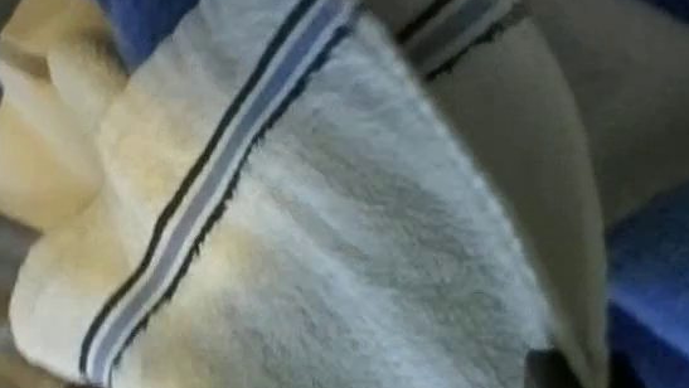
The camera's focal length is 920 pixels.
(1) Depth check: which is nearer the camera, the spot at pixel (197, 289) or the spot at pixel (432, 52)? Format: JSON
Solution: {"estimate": "spot at pixel (432, 52)"}
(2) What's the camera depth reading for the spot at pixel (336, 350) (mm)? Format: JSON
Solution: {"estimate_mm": 200}
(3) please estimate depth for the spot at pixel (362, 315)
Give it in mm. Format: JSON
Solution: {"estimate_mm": 195}
